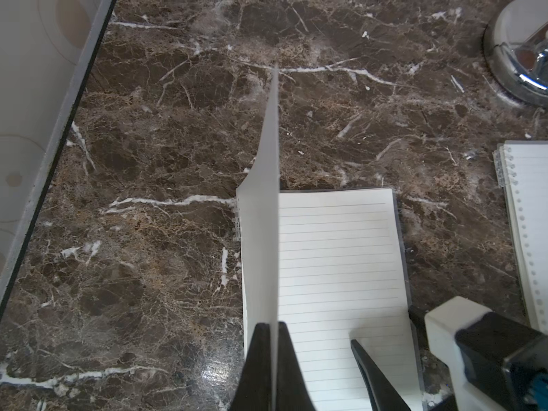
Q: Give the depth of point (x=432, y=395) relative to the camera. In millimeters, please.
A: about 240 millimeters
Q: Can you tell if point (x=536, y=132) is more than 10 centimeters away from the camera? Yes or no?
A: yes
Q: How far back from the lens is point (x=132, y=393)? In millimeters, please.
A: about 233 millimeters
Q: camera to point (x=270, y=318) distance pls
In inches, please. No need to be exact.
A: about 9 inches
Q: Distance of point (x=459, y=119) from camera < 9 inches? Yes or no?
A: no
